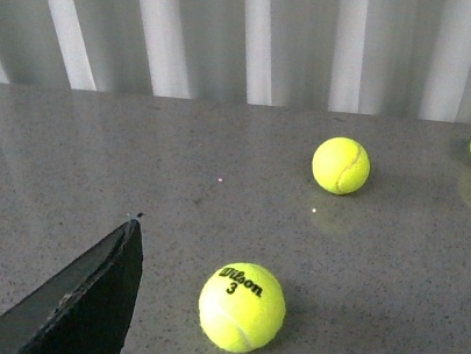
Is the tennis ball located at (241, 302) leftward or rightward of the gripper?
left
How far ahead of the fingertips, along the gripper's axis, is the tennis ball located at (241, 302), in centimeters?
16.6cm
